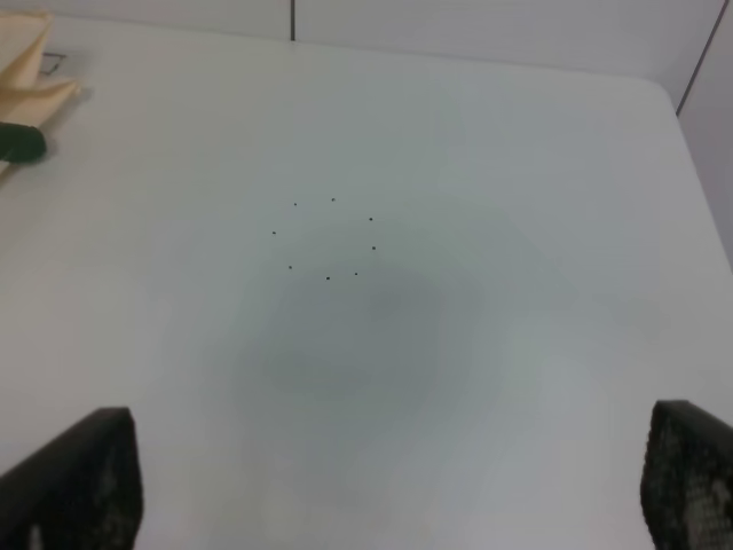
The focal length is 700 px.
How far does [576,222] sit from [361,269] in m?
0.176

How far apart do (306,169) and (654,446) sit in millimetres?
475

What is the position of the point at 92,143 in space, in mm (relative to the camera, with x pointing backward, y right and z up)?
(-571, -225, 107)

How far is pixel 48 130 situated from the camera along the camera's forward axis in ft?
1.900

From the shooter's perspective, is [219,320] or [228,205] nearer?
[219,320]

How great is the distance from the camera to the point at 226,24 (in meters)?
0.687

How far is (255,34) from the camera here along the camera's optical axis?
69.3 centimetres

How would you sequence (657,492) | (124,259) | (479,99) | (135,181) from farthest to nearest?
(479,99), (135,181), (124,259), (657,492)

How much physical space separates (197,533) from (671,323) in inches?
13.16

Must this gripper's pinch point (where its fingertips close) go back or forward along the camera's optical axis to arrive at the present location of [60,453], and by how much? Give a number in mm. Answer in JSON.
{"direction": "back", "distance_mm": 23}

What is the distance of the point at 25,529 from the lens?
0.269 feet

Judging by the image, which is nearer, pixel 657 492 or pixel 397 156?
pixel 657 492

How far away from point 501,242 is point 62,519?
45.9 cm

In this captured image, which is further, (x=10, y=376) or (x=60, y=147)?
(x=60, y=147)

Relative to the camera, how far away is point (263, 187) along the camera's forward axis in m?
0.550

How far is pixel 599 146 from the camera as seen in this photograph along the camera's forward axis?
610 millimetres

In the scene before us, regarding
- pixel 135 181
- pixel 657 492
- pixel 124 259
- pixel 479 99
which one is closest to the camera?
pixel 657 492

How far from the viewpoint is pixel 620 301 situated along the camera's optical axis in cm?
49.3

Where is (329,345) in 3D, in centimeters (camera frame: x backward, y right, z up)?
(-45.3, -2.6, -4.5)

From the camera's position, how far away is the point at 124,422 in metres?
0.111

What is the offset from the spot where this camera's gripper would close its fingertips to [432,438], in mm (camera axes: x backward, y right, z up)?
(-293, 35, -66)

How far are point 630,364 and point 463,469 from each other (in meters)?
0.139

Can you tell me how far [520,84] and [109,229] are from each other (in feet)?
1.299

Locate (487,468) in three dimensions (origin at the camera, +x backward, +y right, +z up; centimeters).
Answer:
(-40.3, 6.8, -11.0)

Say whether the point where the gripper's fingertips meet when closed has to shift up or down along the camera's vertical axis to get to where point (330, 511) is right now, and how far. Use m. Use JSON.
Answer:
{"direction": "down", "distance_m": 0.098}

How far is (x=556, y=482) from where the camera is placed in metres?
0.400

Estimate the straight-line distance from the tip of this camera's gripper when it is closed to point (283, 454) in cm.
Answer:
29.4
